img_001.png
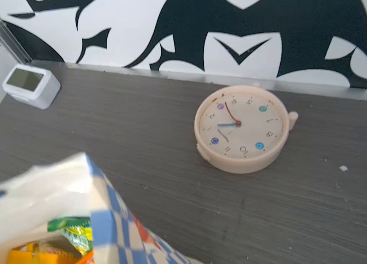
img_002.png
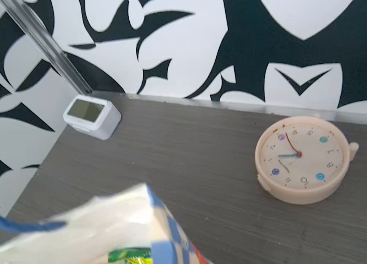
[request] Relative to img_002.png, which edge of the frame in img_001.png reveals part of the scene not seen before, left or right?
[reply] right
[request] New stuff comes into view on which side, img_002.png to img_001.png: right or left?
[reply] right
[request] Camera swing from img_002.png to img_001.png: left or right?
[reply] right
